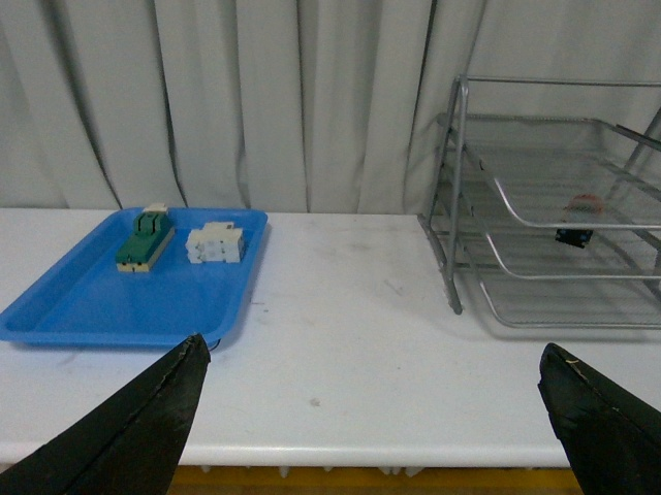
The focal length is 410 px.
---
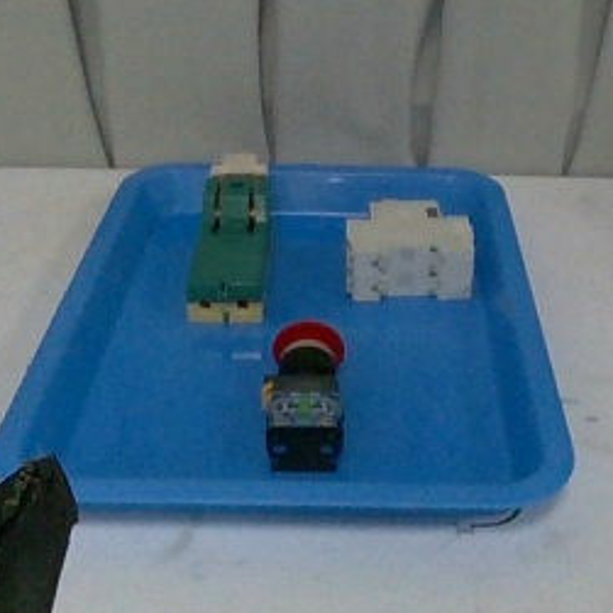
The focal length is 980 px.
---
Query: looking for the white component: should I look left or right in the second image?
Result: right
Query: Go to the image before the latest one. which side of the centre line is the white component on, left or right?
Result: left
